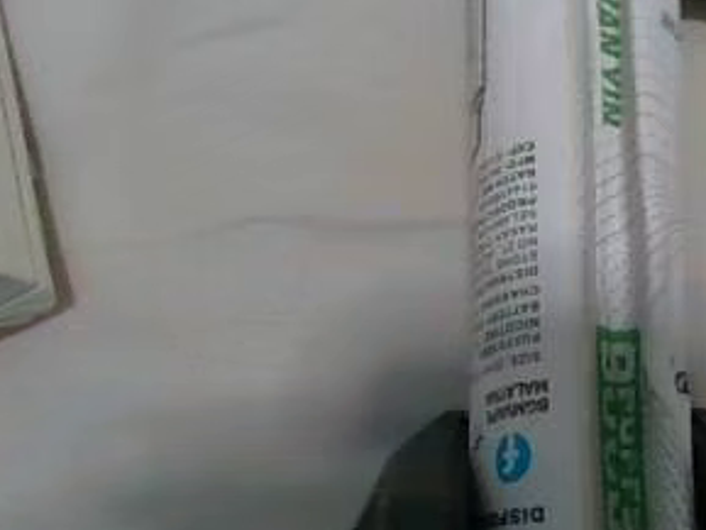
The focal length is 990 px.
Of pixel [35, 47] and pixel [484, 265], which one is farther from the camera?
pixel [35, 47]
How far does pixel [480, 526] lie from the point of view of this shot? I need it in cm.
8.7
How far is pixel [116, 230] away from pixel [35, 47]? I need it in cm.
2.8
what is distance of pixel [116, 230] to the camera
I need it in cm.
12.4
